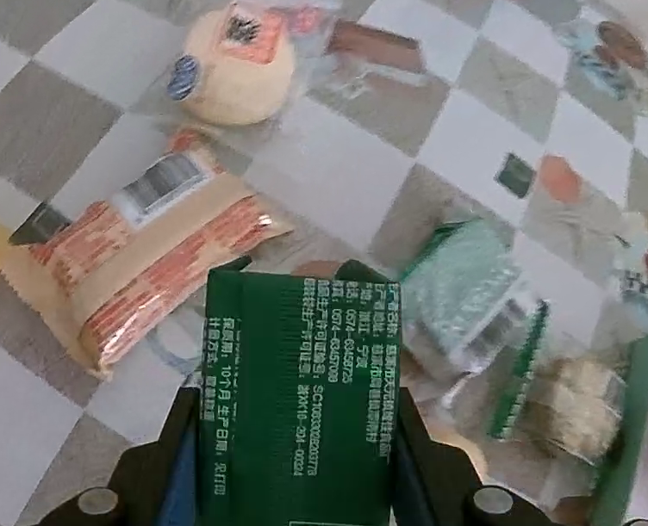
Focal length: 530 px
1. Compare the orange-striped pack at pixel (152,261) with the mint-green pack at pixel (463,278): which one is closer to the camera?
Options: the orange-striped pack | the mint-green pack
the orange-striped pack
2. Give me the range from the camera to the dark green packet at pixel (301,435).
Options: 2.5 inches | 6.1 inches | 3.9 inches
3.9 inches
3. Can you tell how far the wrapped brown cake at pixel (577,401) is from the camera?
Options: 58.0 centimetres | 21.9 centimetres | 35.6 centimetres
21.9 centimetres
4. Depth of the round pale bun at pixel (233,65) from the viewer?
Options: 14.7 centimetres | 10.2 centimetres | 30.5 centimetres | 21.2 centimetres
21.2 centimetres
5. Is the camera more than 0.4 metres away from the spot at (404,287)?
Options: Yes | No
No
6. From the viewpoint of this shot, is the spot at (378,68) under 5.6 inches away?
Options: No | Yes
No
